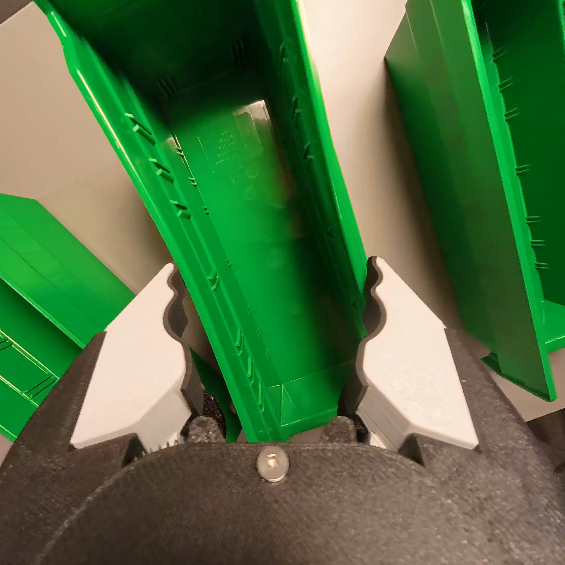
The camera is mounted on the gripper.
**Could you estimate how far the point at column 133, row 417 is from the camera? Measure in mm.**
~60 millimetres.

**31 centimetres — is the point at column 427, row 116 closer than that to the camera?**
Yes.

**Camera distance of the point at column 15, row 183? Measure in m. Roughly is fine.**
~0.24 metres.

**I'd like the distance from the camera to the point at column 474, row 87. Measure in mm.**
~145 millimetres.

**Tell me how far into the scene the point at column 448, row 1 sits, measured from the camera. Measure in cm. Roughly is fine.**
~14 centimetres.

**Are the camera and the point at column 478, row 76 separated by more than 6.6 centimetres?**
Yes.

